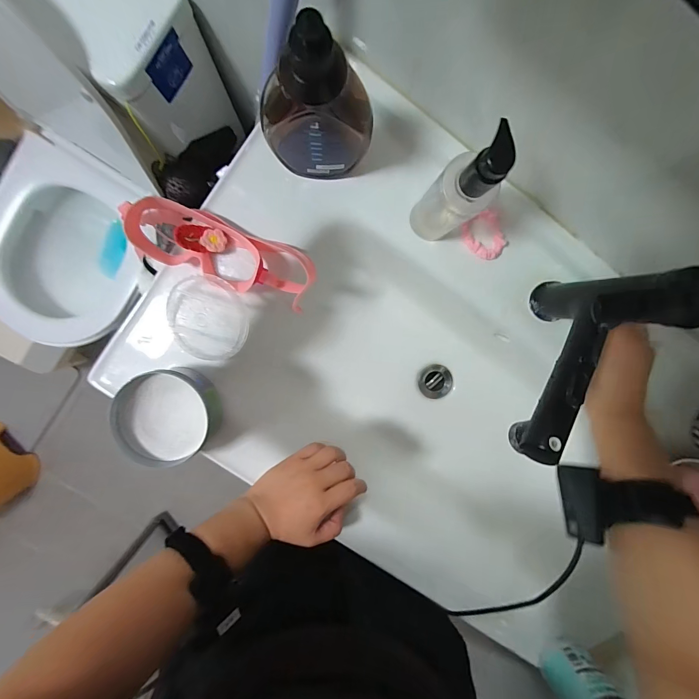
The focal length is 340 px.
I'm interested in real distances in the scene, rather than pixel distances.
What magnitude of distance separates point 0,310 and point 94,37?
73.4 cm

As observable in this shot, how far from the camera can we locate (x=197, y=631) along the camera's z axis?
32.7cm

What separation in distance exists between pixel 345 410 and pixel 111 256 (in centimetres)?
87.8

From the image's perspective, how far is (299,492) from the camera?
0.392m

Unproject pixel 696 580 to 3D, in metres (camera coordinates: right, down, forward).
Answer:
(0.269, 0.179, 0.266)

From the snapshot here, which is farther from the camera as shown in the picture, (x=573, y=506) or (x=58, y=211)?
(x=58, y=211)

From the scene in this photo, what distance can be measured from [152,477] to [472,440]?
1208 millimetres

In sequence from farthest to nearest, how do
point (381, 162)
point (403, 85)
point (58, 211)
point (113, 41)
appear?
point (58, 211) > point (113, 41) > point (381, 162) > point (403, 85)

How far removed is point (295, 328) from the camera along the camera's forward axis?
1.786 feet

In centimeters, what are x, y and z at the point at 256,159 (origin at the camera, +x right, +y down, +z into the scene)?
(-11.0, -22.3, 40.4)

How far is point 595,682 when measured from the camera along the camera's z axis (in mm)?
427

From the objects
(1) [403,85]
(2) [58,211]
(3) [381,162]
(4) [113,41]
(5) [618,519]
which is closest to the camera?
(5) [618,519]

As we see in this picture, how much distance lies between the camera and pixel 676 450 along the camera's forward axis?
0.456 metres

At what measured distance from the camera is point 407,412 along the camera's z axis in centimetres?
61.3

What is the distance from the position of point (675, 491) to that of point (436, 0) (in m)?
0.495

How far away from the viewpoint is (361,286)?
55.0cm

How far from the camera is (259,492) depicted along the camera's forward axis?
0.409 metres

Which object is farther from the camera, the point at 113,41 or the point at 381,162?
the point at 113,41

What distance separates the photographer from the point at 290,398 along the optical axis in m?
0.572

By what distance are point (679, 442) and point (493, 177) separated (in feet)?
1.507

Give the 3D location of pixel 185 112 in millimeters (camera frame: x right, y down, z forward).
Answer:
(-326, -469, 681)

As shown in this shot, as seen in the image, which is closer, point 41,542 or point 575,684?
point 575,684

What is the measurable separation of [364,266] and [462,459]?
0.363 metres
